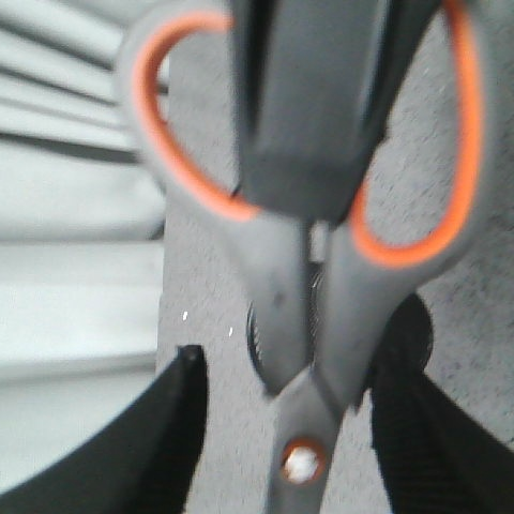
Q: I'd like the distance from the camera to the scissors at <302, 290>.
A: 10cm
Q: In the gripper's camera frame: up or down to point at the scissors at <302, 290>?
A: Up
